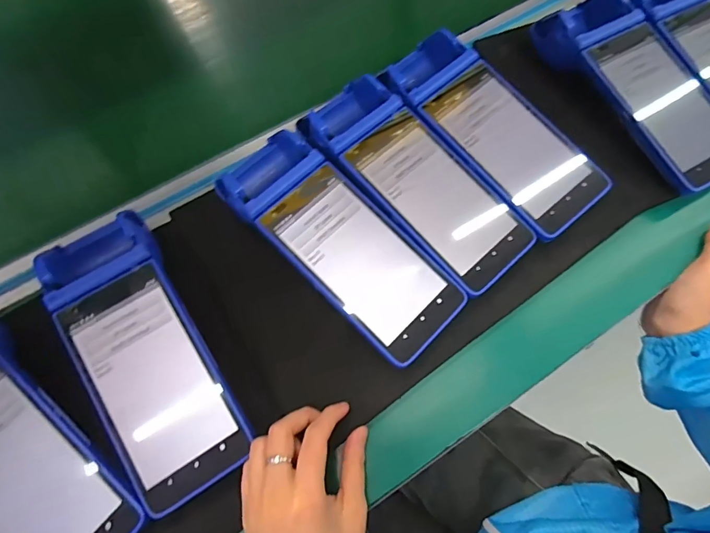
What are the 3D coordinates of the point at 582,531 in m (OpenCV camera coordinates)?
(0.193, 0.224, 0.348)

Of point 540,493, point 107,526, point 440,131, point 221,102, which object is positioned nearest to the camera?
point 107,526

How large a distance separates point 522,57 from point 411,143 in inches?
7.29

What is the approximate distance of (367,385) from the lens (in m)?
0.313

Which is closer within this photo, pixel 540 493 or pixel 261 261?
pixel 261 261

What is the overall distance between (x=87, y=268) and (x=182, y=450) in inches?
6.09

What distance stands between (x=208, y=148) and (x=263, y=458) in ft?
3.347

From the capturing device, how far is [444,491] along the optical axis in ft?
1.436

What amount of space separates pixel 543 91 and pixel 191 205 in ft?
1.214

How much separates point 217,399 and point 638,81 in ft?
1.463

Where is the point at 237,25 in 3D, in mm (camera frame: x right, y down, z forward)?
(-280, -576, 982)

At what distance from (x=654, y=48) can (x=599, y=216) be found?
165 mm

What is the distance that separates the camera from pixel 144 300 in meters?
0.302

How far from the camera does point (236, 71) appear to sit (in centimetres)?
102.3

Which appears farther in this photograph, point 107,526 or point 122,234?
point 122,234

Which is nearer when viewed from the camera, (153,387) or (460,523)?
(153,387)

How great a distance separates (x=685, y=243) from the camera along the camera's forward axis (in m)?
0.369

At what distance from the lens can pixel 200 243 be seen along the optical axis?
0.366 metres

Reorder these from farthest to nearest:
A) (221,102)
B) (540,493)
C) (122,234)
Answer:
(221,102) → (540,493) → (122,234)

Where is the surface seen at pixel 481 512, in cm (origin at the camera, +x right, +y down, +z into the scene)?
(13.2, 25.7, 42.9)

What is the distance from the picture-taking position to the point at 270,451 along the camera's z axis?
0.872ft

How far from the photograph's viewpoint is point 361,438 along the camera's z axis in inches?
11.80

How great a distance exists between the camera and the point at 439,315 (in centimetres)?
31.6
